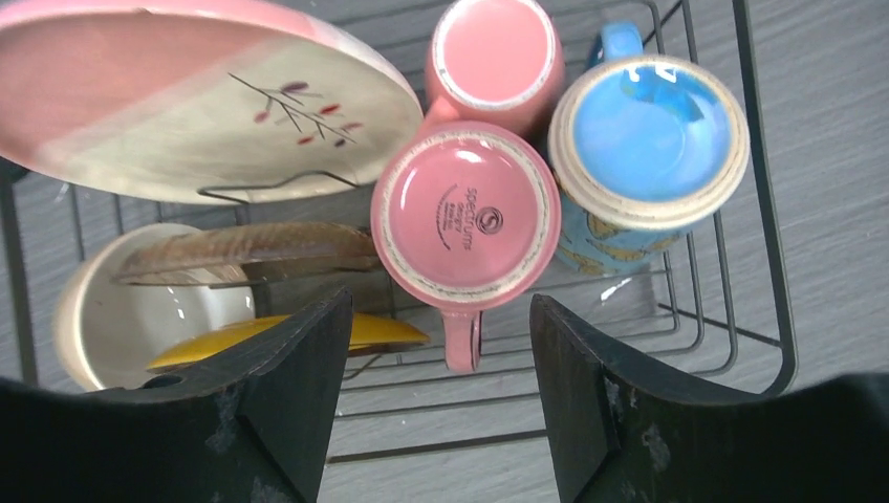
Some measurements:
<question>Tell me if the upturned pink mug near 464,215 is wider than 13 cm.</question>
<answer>no</answer>
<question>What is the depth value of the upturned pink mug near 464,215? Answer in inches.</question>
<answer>Estimated at 8.0 in.</answer>
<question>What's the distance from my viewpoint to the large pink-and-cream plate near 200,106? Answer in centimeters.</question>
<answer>21.7 cm.</answer>
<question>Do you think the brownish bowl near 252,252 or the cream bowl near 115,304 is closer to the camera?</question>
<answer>The brownish bowl is nearer the lens.</answer>
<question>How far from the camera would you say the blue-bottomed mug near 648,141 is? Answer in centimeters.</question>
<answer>The camera is 19.3 cm from the blue-bottomed mug near 648,141.</answer>
